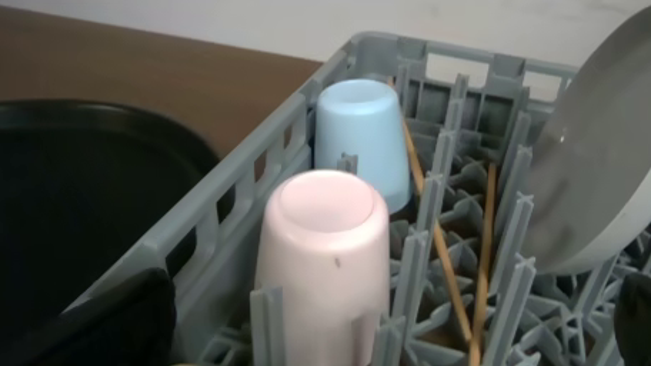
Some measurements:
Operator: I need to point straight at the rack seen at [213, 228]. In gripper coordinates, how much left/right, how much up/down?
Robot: Left: 9.3 centimeters; down: 7.7 centimeters.
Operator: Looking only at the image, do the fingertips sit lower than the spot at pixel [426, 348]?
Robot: No.
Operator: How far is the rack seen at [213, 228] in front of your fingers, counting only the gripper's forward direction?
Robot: 12.3 centimeters.
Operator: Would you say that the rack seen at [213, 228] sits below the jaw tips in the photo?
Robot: No.
